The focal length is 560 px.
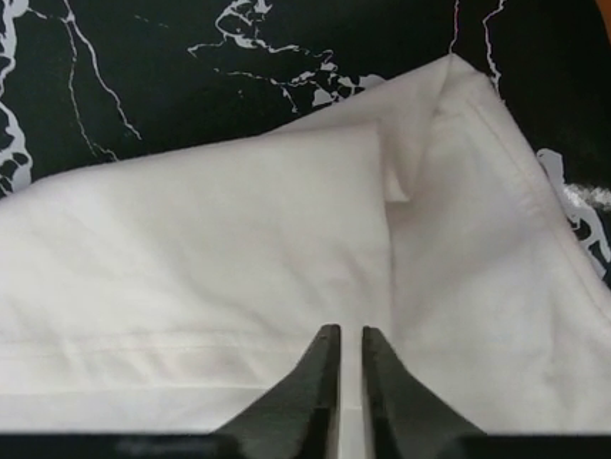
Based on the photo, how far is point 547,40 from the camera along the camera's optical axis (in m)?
0.182

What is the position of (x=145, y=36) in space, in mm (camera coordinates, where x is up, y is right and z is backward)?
(68, -56, -207)

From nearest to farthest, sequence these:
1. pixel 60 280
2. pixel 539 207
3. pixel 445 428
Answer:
pixel 445 428 → pixel 539 207 → pixel 60 280

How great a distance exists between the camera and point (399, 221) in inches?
7.57

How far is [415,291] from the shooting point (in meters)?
0.196

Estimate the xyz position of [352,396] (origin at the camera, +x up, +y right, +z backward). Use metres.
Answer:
(-0.061, 0.017, -0.200)

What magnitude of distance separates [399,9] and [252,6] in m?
0.050

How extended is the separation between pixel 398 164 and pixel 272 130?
45 mm

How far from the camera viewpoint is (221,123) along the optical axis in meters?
0.205

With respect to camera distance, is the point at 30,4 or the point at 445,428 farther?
the point at 30,4

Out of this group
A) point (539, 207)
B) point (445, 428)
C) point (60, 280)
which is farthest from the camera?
point (60, 280)

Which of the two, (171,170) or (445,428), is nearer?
(445,428)

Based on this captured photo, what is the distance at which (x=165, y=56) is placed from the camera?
206mm

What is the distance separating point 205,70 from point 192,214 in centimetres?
5.2

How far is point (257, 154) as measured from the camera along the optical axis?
180 millimetres

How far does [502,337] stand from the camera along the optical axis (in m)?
0.192

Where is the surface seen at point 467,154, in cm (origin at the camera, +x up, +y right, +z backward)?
(2.5, 5.4, -18.3)

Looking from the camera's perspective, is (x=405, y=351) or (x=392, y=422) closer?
(x=392, y=422)

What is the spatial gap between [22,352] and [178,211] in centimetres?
9.4

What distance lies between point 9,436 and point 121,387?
0.649 ft

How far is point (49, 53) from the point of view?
21.4 cm

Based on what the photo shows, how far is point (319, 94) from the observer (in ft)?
0.649

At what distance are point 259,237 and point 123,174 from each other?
0.049m
